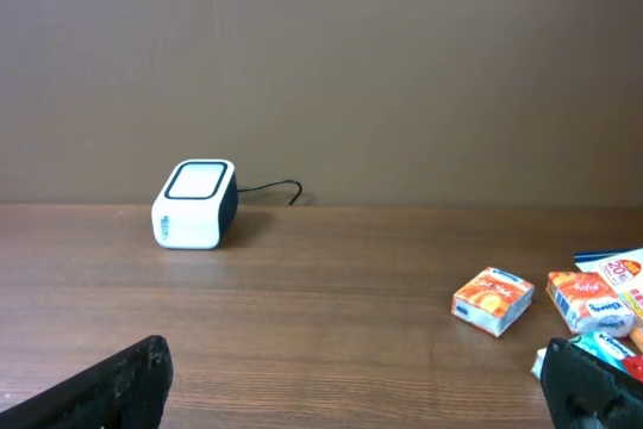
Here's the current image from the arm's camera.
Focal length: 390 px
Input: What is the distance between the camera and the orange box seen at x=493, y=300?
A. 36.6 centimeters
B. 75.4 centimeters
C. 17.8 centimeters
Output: A
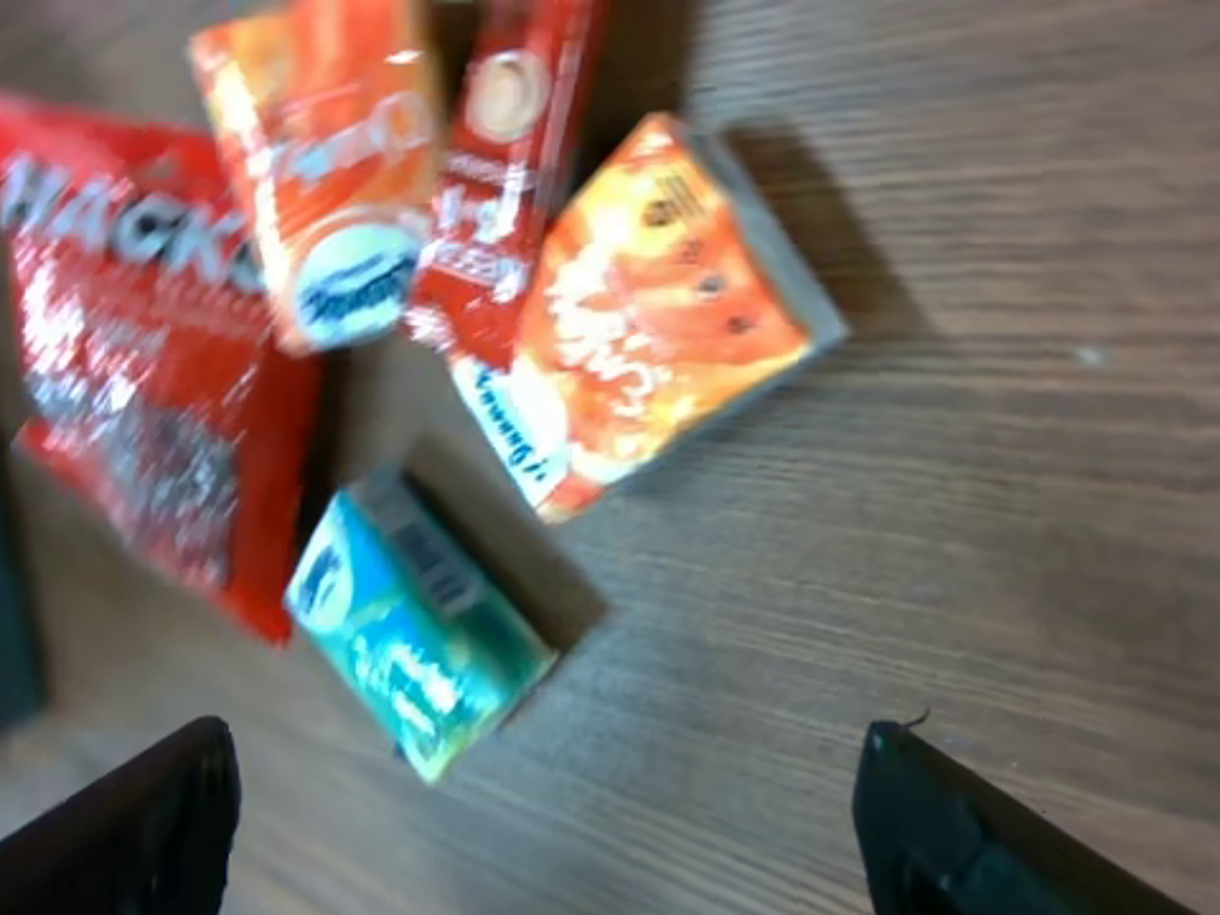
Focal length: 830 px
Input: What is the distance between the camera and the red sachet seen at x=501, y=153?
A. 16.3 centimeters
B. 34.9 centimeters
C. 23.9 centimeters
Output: A
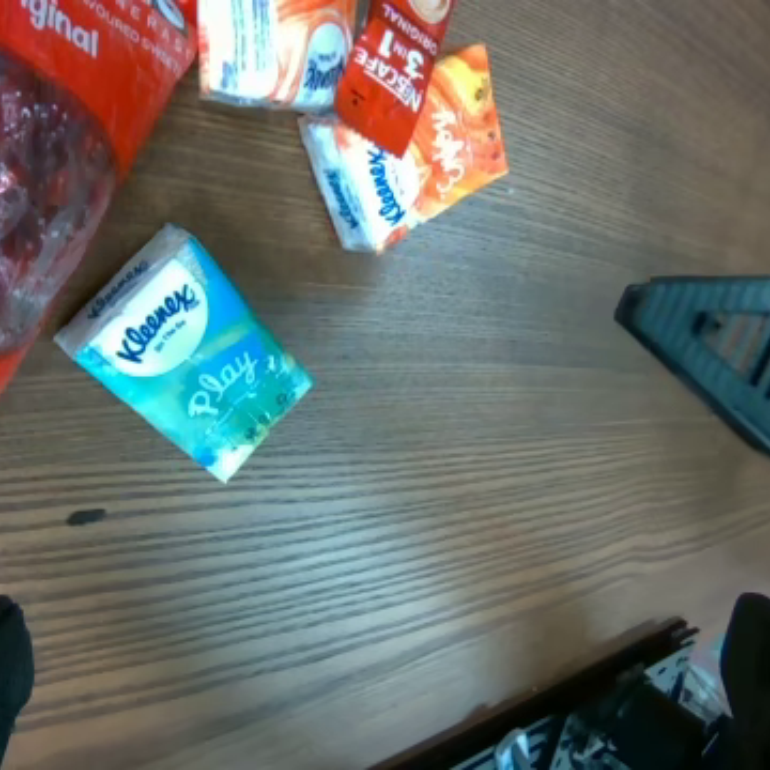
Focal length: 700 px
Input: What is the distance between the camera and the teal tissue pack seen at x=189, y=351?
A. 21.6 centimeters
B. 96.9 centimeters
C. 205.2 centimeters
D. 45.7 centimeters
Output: A
